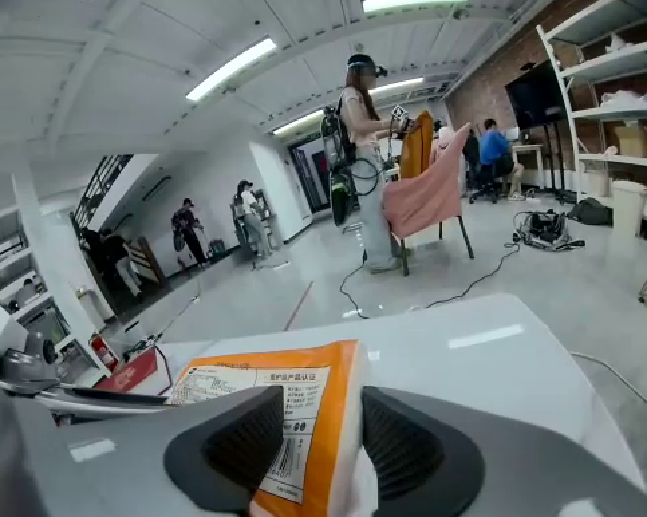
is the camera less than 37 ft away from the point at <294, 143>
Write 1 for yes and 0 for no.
1
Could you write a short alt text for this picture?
A gripper holds an orange and white packet over a white table in a bright workshop where several people are busy.
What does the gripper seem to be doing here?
It seems to be picking up or moving an orange and white packet at a white table.
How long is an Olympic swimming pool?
An Olympic swimming pool is 50 metres long.
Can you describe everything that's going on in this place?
A gripper in the foreground has an orange and white packet between its black ribbed fingers, above a white table. Behind it is a bright room with a glossy floor, where a person with a backpack and headgear stands by a chair draped with pink cloth. Other people stand further back on the left, and someone in blue sits at a desk on the right near a brick wall and white shelves.
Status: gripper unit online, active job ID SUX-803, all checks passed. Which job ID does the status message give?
The active job ID is SUX-803.
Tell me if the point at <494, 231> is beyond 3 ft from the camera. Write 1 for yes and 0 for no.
1
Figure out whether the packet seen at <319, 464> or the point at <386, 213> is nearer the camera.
packet seen at <319, 464>
